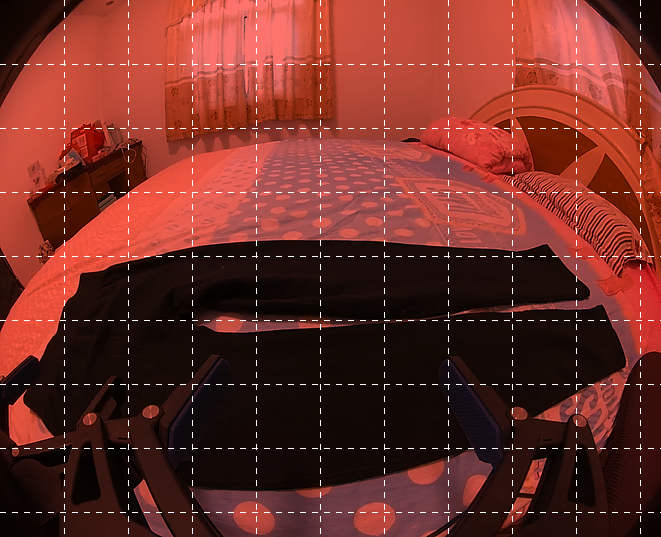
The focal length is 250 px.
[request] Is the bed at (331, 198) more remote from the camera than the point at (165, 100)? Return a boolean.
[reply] False
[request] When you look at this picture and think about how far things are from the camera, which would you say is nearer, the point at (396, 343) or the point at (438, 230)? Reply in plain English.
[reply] The point at (396, 343), I think.
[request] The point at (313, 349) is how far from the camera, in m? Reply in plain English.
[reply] Maybe 0.215 m.
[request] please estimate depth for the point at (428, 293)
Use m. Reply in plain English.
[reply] Roughly 0.261 m.
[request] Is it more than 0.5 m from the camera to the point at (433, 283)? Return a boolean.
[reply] False
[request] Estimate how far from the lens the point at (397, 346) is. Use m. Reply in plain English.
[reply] 0.218 m from the camera.
